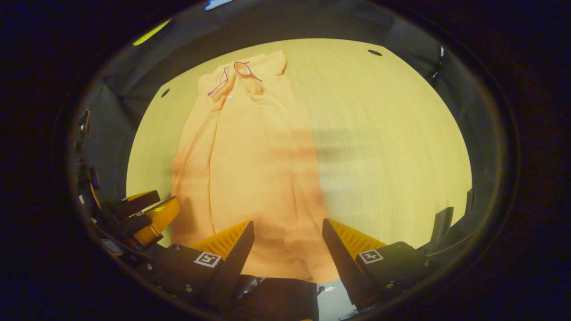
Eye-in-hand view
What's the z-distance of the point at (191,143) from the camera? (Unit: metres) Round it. 0.23 metres
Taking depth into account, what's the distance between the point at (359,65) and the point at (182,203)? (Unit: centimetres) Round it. 53 centimetres
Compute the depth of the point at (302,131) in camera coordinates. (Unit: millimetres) 206 millimetres
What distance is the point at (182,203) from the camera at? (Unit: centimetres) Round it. 19 centimetres
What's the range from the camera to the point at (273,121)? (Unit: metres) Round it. 0.22 metres
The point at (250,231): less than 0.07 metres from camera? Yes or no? No
